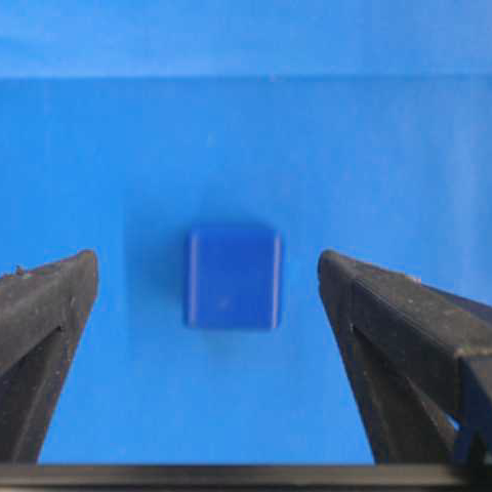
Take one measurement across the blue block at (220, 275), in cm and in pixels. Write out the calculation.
True span ~ 4.0 cm
Edges: (183, 275), (280, 277)
Span in pixels = sqrt((280 - 183)**2 + (277 - 275)**2) = 97 px
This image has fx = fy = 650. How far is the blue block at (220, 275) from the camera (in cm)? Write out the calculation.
Distance = focal length * true span / span in pixels = 650 * 4.0 / 97 = 26.8 cm
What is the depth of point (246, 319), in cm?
26.7
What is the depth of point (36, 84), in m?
0.294
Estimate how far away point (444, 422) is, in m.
0.123
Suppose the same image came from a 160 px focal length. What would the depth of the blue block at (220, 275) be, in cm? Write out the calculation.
Distance = focal length * true span / span in pixels = 160 * 4.0 / 97 = 6.6 cm
